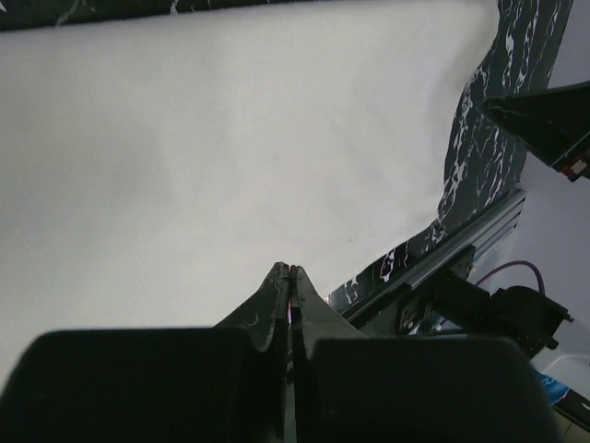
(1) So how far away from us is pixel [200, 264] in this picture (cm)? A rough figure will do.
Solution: 23
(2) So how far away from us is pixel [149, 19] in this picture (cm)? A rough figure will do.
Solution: 16
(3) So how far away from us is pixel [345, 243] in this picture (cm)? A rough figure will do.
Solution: 33
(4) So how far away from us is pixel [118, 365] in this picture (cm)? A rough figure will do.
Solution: 3
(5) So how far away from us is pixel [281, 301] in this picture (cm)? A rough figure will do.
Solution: 10
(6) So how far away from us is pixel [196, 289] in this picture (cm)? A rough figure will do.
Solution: 24
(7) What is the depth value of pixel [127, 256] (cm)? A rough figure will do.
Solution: 20
